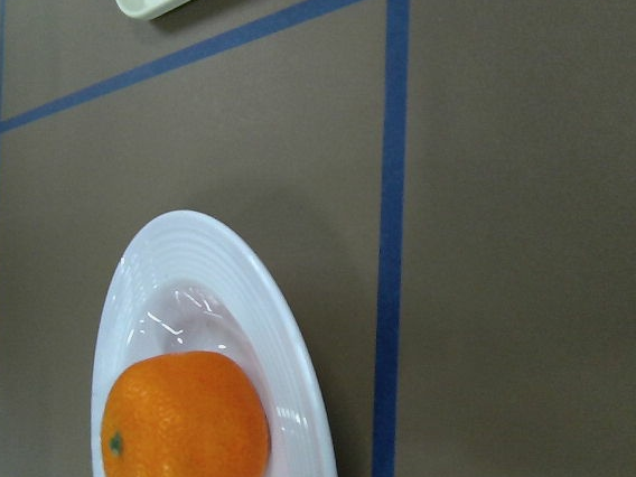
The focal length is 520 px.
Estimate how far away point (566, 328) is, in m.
0.165
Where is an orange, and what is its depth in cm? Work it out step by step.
Position in the image: (184, 427)
Edge pixels: (102, 453), (267, 425)
Size in pixels = √((267 - 102)² + (453 - 425)²) = 167 px
Real size ≈ 6.6 cm
Depth = focal length × real size / size in pixels = 520 × 6.6 / 167 = 20.6 cm
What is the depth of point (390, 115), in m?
0.209
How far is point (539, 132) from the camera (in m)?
0.173
